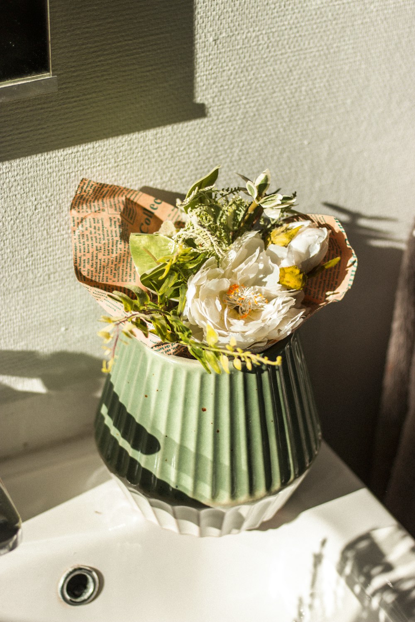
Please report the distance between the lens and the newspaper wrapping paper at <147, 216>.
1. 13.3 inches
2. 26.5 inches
2
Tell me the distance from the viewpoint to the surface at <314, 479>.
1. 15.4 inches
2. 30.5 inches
2
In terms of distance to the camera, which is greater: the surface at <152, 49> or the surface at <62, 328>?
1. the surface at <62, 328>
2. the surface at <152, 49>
1
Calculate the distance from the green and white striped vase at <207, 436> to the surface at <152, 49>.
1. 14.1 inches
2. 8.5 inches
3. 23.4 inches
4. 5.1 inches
1
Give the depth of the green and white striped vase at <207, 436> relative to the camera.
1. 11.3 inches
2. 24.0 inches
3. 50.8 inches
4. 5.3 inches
2
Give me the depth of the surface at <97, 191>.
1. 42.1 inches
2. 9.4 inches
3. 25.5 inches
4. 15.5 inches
3
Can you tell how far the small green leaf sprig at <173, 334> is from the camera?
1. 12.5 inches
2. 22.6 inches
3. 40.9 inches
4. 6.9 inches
2
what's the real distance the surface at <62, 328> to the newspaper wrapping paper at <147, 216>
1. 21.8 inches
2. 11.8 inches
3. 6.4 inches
3
